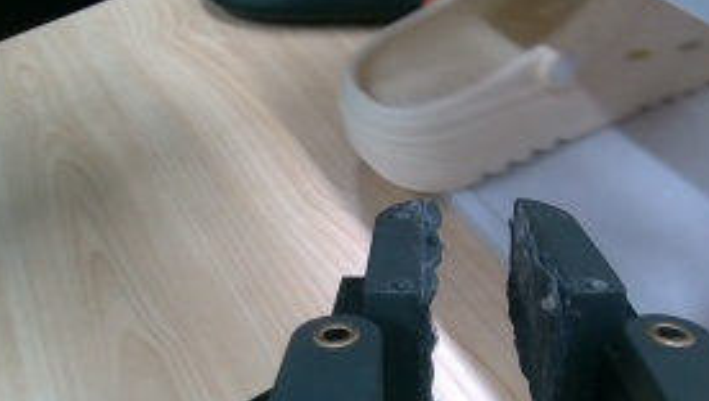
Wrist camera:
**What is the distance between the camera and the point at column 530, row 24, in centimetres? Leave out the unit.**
30.1

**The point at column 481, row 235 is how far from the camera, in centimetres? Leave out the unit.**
27.0

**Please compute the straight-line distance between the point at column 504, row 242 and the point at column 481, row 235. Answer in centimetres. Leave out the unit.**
1.4

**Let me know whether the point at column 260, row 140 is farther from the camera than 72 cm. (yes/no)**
no

